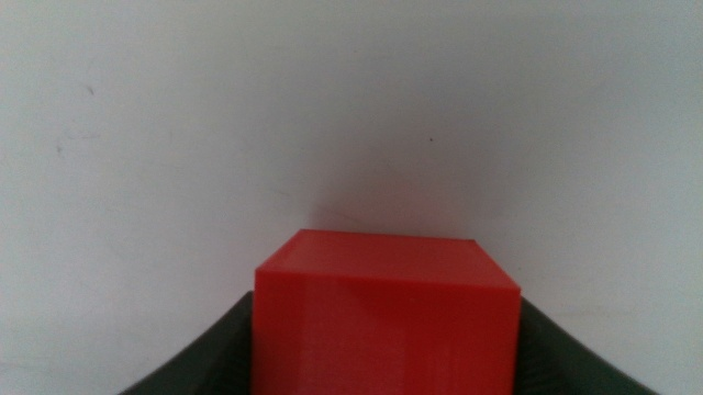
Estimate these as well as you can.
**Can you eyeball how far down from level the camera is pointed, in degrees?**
79

